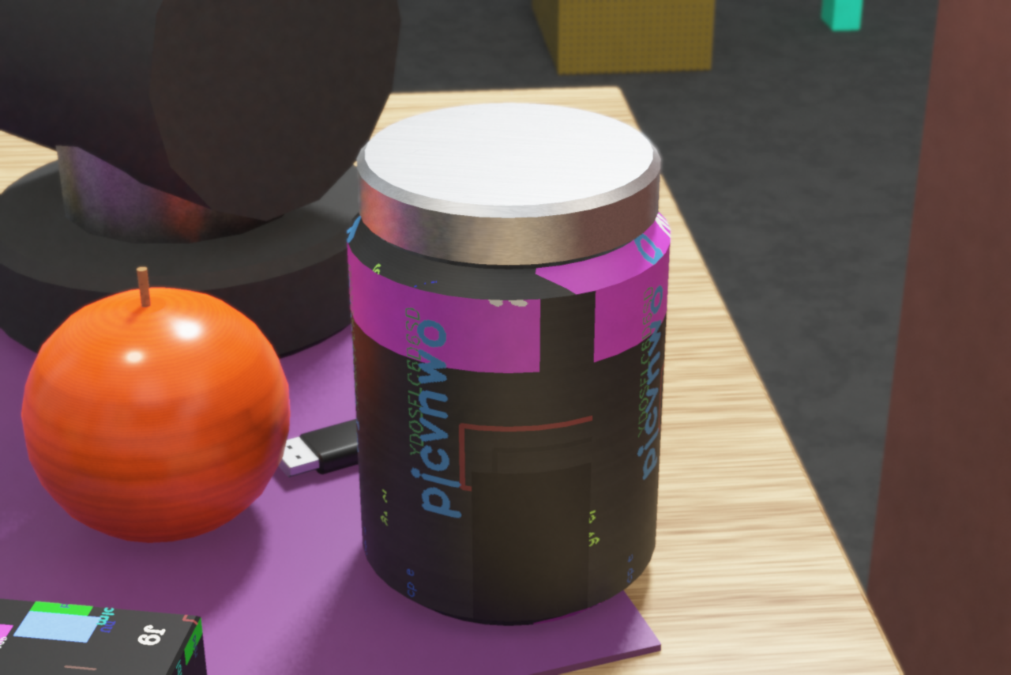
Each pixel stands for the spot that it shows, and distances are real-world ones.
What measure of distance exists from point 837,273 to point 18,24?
217.6 centimetres

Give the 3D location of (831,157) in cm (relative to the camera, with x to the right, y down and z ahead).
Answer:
(60.8, -33.5, 301.2)

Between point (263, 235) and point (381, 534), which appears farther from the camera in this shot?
point (263, 235)

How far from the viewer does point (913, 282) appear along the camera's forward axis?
32.75 inches

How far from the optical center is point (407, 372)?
36.5 centimetres

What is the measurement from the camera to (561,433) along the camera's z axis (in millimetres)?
366

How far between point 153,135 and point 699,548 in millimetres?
194

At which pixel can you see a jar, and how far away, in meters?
(509, 358), 0.355 meters

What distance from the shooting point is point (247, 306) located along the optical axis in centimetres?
50.1

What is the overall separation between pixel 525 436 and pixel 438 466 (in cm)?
2.3

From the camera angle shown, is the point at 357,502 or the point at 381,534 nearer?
the point at 381,534

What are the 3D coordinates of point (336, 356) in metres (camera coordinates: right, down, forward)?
(-0.054, 0.006, 0.522)

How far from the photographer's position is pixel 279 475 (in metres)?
0.457

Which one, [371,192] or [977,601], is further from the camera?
[977,601]

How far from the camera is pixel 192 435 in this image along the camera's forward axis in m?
0.394

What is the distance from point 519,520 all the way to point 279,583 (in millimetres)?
74

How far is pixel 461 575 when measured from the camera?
1.257 ft

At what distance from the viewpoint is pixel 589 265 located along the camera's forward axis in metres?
0.354
